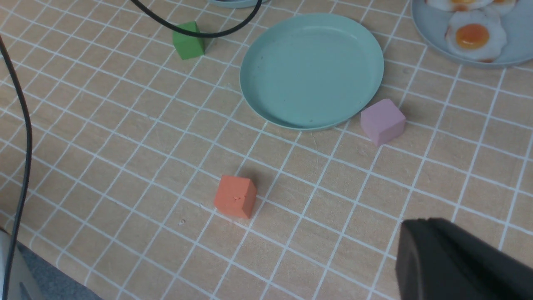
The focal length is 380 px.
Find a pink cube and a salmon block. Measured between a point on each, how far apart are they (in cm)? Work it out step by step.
Pink cube: at (382, 117), depth: about 42.2 cm
Salmon block: at (237, 191), depth: about 41.3 cm
Gap across the image: about 18.0 cm
Depth gap = 42.2 - 41.3 = 0.9 cm
Total distance = sqrt(gap across the image^2 + depth gap^2) = sqrt(18.0^2 + 0.9^2) = 18.0 cm
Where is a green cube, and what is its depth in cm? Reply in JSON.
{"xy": [188, 44], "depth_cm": 53.4}
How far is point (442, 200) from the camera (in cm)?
40.5
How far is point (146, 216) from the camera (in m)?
0.46
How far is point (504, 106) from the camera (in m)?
0.44
